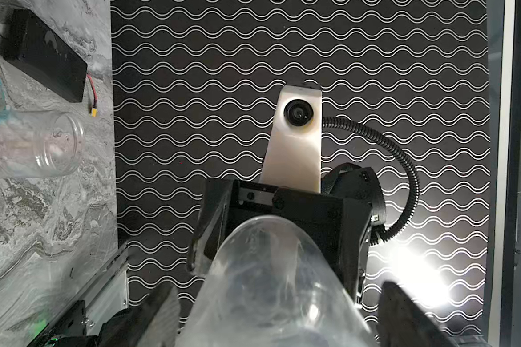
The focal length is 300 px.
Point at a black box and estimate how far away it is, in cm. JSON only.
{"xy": [34, 49], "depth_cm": 39.0}
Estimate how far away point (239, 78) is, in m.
0.74
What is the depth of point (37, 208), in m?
0.44
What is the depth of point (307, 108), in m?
0.24
